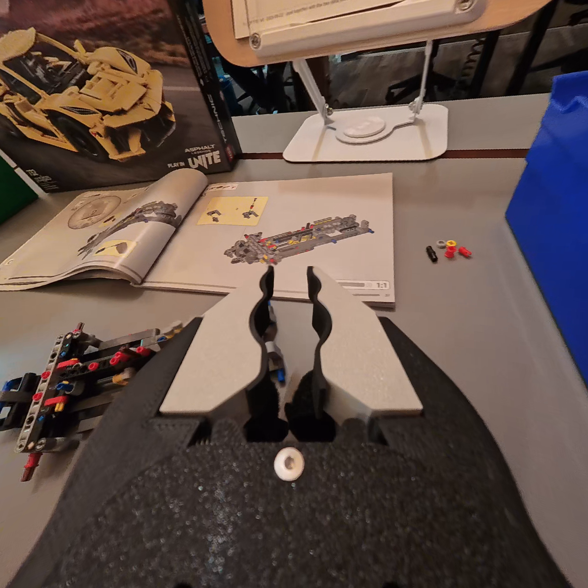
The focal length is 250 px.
Query: which one is more distant the point at <262, 81> or the point at <252, 355>
Result: point at <262, 81>
Query: which one is more distant the point at <149, 102> or the point at <276, 2>
Result: point at <149, 102>
Query: which one is more distant the point at <61, 127> or the point at <252, 235>
Result: point at <61, 127>
Query: how far away is the point at <276, 2> from the point at <61, 127>
I need it in m. Leave out the unit.
Result: 0.350
Query: How far does the point at <252, 235> sit from the point at <252, 355>? I need it in m. Leave out the unit.
Result: 0.226
Query: Compute the depth of the point at <96, 334> in camera coordinates. I need it in m. Leave out the unit.
Result: 0.242
Query: In the actual world, the point at <262, 81> is how far from the point at <96, 334>? I need it in m. Leave out the unit.
Result: 2.573
